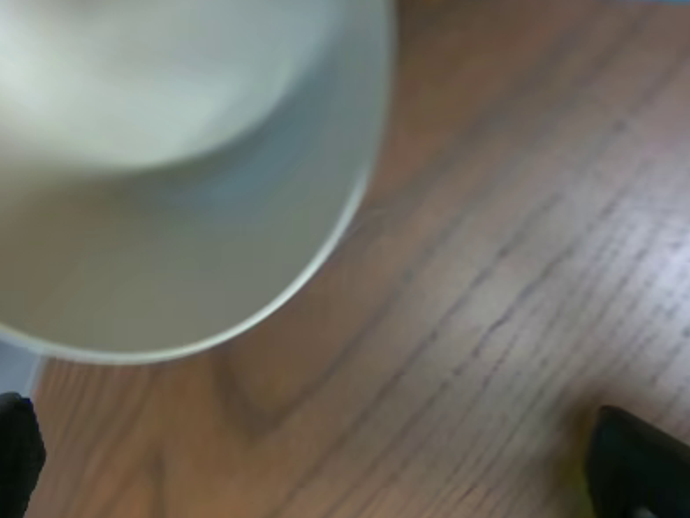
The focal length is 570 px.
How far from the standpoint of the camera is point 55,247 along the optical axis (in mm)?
186

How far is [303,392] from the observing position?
235mm

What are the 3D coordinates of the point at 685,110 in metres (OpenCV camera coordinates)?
(0.098, -0.043, 0.169)

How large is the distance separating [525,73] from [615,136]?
0.109ft

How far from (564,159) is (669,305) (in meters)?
0.062

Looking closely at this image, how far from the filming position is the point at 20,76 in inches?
7.60

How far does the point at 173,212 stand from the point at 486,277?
0.375 ft

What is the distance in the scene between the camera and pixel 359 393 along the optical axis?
0.231m

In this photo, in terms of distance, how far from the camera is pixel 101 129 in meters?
0.199

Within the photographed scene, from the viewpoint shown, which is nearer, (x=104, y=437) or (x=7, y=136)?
(x=7, y=136)

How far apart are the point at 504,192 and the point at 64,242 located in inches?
5.87

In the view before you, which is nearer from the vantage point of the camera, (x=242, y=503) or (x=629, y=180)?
(x=629, y=180)

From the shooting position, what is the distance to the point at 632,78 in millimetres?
167

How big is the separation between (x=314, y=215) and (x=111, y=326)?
0.227 ft

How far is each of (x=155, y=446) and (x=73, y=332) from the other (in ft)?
0.400

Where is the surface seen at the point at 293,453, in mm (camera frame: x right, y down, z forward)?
(-23, 85, 251)

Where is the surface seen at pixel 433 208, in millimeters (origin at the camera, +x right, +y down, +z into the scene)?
(29, -17, 193)

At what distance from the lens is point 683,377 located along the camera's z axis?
20.5 centimetres

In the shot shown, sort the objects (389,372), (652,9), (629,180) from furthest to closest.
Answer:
1. (389,372)
2. (629,180)
3. (652,9)

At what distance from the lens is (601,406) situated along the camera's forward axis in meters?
0.215

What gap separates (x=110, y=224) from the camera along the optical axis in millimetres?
206

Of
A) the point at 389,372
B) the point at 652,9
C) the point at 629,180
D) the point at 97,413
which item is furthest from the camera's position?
the point at 97,413

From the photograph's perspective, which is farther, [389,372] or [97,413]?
[97,413]
